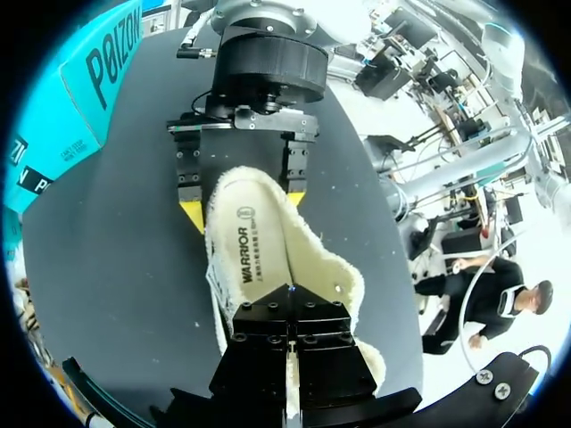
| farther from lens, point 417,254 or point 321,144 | point 417,254 |
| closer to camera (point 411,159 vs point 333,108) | point 333,108 |
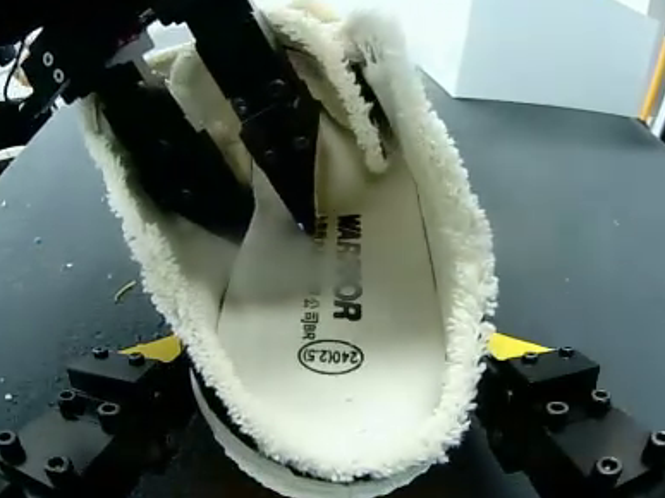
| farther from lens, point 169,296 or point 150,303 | point 150,303 |
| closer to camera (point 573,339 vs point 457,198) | point 457,198 |
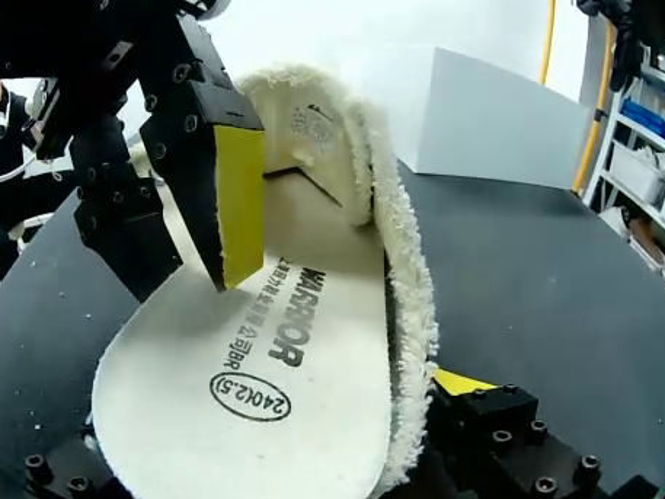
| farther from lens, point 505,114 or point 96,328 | point 505,114 |
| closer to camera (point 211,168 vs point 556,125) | point 211,168 |
